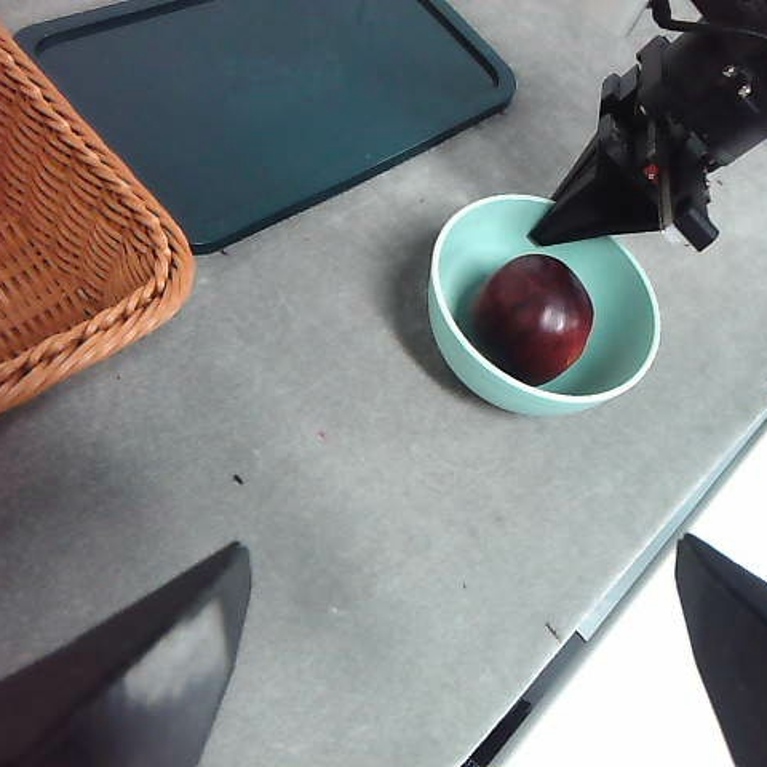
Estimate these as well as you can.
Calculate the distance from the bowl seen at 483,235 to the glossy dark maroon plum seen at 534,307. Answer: 6.7 centimetres.
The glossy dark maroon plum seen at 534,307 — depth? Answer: 34.5 centimetres.
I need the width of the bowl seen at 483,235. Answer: 11.7 centimetres.
